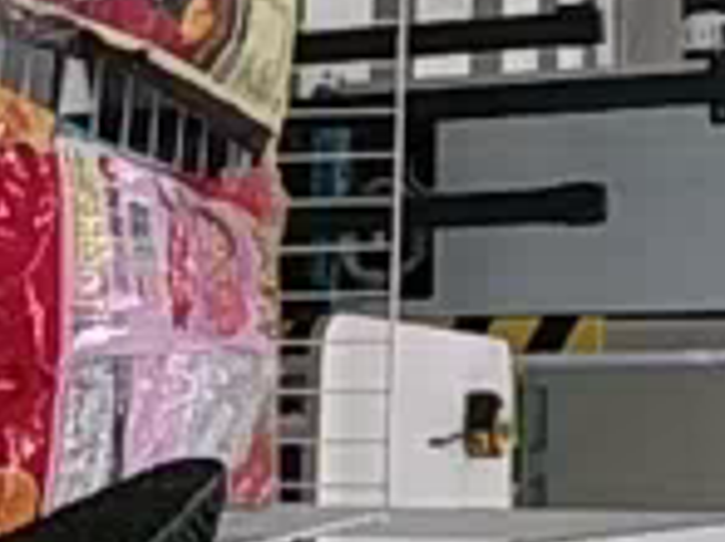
Taking depth into account, pixel (x=461, y=337) and pixel (x=717, y=495) are 100.5 cm apart.
The camera is separated from pixel (x=461, y=337) by 137.2 cm.
Seen from the camera, pixel (x=160, y=51) lies at a depth of 50.8 cm.
Pixel (x=135, y=421) is at a depth of 49.1 cm.
Measured point to point, pixel (x=367, y=337) and pixel (x=160, y=51) are 63.8 cm apart.
